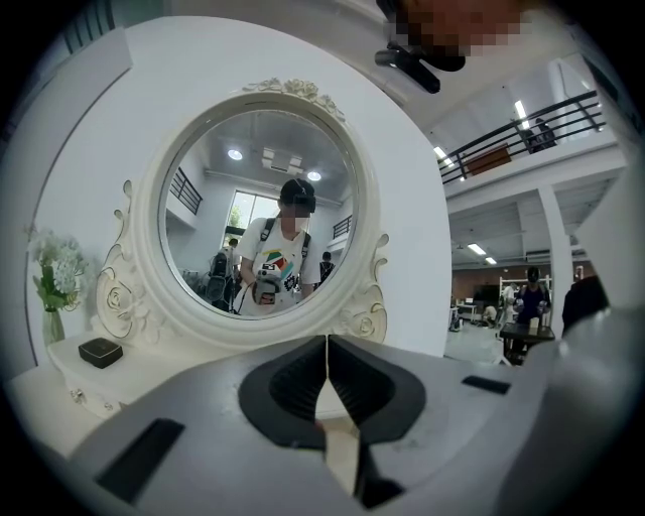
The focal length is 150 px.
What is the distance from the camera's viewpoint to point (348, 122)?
350mm

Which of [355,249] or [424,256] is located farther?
[424,256]

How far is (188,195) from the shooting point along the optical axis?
237mm

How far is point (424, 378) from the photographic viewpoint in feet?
0.148

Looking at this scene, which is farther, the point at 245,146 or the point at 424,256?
the point at 424,256

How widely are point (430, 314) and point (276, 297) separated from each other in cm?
58.0

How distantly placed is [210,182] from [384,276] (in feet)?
1.508

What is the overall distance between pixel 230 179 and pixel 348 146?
1.049 ft

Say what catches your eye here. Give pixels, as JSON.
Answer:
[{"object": "oval mirror", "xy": [256, 212]}]

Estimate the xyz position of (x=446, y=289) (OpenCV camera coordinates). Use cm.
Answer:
(60.4, 15.2, 61.3)

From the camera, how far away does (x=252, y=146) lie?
11.88 inches

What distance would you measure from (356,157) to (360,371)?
44.9 cm

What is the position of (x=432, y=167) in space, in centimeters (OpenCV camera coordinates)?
(64.6, -53.6, 70.0)

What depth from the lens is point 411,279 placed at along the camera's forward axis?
1.434 ft

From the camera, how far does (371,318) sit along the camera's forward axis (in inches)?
13.05

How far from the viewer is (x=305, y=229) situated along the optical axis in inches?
13.16

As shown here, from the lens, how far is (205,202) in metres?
0.252

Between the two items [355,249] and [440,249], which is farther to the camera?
[440,249]
